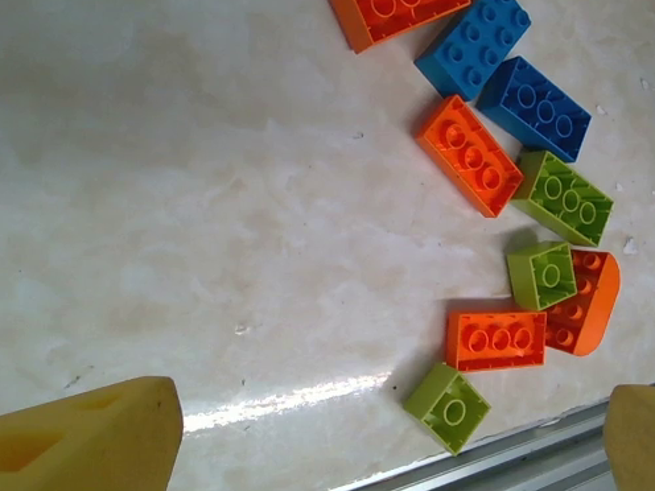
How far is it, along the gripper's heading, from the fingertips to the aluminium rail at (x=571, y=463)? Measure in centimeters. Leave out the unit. 16.4
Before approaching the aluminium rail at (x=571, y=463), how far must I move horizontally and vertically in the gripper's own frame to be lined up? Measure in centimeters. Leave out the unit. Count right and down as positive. (+11.7, +22.2)
